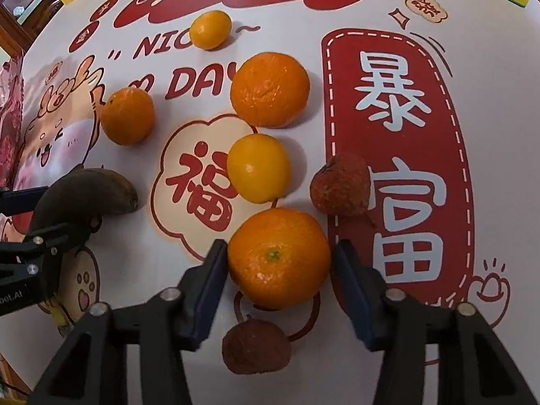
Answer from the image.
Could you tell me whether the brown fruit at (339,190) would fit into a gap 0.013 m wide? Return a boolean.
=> False
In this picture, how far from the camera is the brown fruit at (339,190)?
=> 0.111 m
